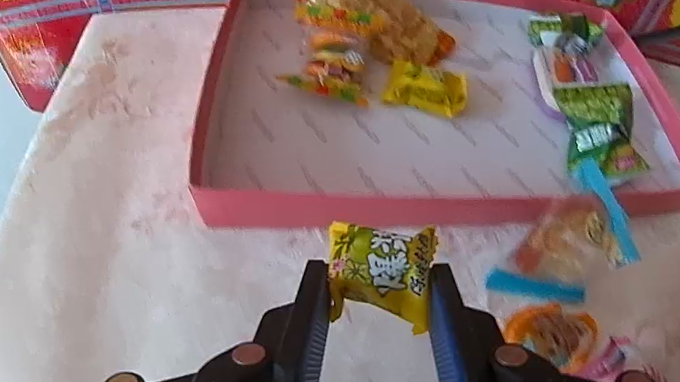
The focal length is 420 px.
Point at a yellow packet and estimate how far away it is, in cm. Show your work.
Position in the image: (439, 92)
Opposite edges: (388, 80), (466, 98)
Apparent span = √((466 − 388)² + (98 − 80)²) = 80 px
Actual span ≈ 4.5 cm
Distance = focal length × actual span ÷ apparent span = 420 × 4.5 ÷ 80 = 23.6 cm
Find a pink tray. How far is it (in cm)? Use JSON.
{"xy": [232, 197], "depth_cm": 16.0}
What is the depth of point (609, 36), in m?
0.292
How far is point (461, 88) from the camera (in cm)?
23.3
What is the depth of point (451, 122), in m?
0.235
